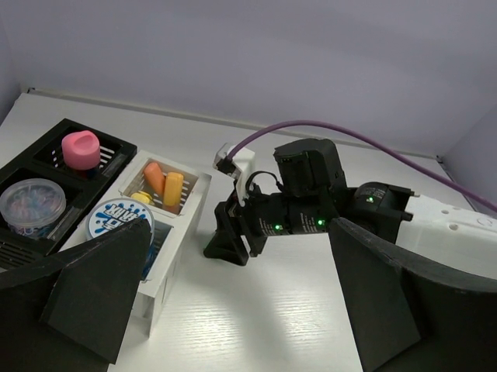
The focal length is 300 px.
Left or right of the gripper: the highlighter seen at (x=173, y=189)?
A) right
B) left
B

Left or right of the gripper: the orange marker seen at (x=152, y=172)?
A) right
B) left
B

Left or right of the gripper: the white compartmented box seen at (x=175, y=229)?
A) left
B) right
A

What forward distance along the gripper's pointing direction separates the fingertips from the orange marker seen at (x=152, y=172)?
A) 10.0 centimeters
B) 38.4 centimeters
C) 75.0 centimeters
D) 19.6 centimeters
D

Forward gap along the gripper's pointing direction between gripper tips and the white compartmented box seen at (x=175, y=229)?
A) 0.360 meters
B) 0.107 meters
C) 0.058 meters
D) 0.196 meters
B

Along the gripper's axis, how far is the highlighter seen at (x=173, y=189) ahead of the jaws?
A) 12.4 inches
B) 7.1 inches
B

